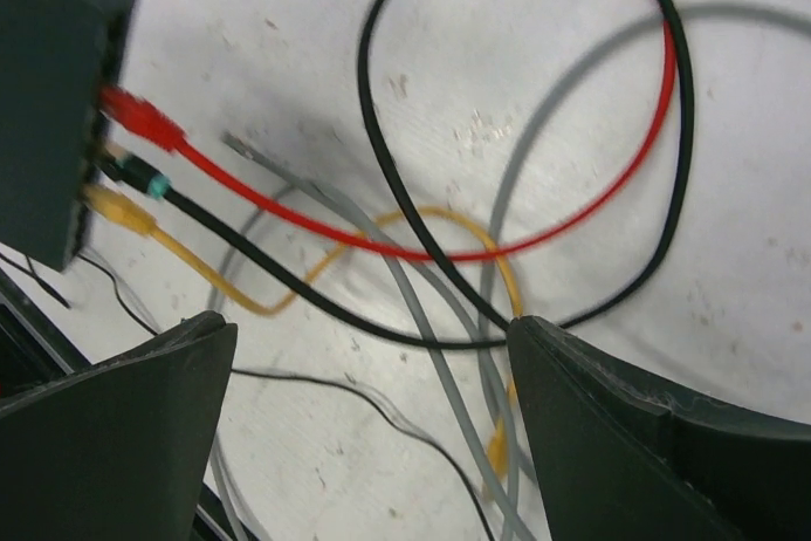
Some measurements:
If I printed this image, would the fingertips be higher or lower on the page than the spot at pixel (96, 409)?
Higher
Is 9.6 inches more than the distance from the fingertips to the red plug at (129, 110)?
Yes
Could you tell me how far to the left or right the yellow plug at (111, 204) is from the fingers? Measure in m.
left by 0.123
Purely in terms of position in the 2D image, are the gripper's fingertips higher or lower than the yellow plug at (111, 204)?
Lower
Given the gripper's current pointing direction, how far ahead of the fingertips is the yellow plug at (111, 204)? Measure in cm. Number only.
9.1
